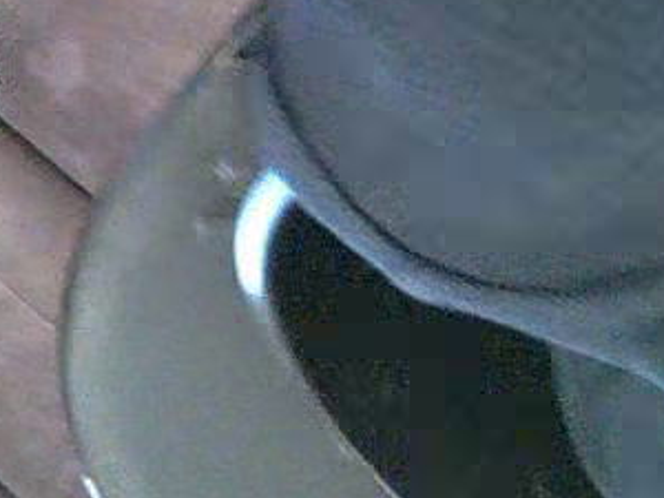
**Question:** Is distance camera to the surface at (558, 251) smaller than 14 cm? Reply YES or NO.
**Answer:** YES

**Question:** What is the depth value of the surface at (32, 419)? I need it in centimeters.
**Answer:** 92.4 cm

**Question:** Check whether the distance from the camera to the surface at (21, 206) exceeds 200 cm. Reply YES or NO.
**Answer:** NO

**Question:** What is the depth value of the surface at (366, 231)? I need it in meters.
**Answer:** 0.112 m

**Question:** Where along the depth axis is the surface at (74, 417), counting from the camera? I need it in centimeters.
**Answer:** 39.9 cm

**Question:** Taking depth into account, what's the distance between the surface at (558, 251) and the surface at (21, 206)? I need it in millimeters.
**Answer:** 878 mm

